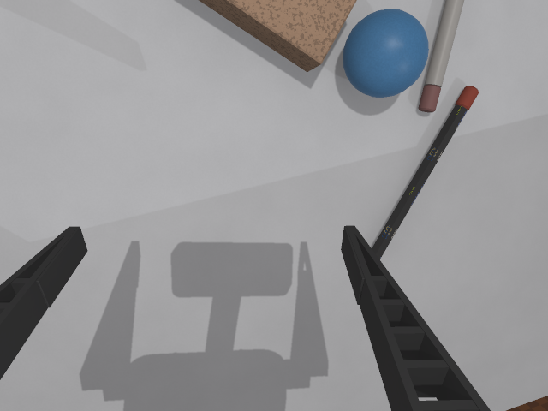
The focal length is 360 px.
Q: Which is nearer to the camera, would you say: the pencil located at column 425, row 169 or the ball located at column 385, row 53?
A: the ball
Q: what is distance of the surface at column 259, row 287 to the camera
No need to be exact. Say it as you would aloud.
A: two hundred eleven millimetres
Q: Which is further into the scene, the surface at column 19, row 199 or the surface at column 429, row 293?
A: the surface at column 429, row 293
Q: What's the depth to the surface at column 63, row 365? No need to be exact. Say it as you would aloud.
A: two hundred millimetres
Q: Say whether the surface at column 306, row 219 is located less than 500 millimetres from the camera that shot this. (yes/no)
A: yes
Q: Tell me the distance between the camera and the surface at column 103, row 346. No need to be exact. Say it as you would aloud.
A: two hundred two millimetres
